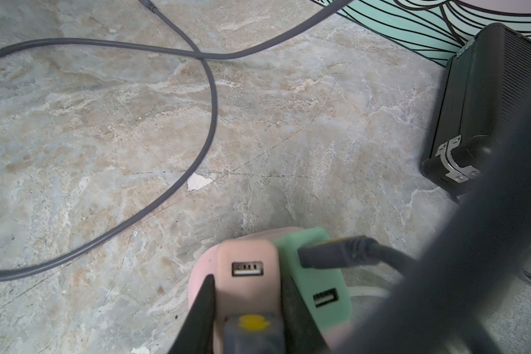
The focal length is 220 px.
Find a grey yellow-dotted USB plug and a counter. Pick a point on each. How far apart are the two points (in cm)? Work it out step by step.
Grey yellow-dotted USB plug: at (251, 338), depth ≈ 7.0 cm
Counter: at (64, 175), depth ≈ 17.6 cm
Gap in the image plane ≈ 15.5 cm
Depth gap = 17.6 - 7.0 = 10.6 cm
Distance = √(gap in the image plane² + depth gap²) = √(15.5² + 10.6²) = 18.8 cm
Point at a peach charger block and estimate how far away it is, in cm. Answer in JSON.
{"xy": [247, 255], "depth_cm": 9.1}
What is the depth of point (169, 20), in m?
0.265
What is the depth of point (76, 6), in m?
0.247
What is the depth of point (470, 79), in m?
0.228
